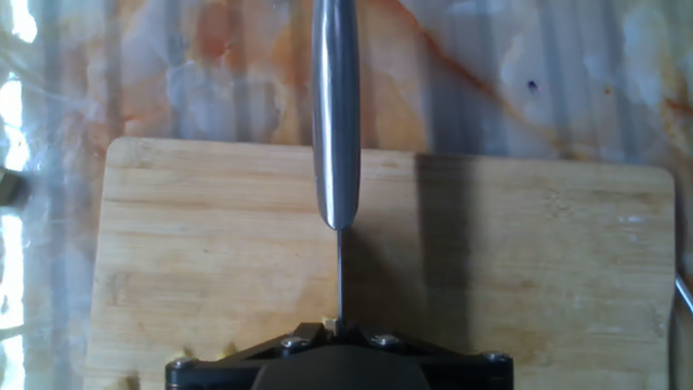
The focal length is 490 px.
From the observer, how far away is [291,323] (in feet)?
0.915

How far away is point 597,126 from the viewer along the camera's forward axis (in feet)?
1.002

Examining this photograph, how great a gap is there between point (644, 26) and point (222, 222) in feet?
0.952

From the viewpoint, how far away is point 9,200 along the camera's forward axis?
1.001 ft

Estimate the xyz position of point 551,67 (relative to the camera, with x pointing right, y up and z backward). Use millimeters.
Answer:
(127, 78, -310)

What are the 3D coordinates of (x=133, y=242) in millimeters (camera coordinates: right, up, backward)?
(-125, -30, -285)

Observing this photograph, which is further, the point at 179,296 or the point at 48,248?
the point at 48,248

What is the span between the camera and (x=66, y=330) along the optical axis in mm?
297

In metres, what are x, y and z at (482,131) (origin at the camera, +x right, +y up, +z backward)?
(0.083, 0.037, -0.306)

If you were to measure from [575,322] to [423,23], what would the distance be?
0.201 metres

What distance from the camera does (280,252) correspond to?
28.3 centimetres

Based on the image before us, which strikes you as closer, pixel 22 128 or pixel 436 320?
pixel 436 320

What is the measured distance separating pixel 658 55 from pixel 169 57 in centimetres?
31.0

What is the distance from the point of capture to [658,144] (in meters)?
0.304

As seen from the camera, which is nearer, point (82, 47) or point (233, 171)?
point (233, 171)

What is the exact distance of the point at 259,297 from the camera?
28.1 cm

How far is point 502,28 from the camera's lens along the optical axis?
31.3 cm

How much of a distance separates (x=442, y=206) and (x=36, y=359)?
0.853 ft

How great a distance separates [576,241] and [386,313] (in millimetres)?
117

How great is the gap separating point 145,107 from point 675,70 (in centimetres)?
33.4

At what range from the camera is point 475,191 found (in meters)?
0.285
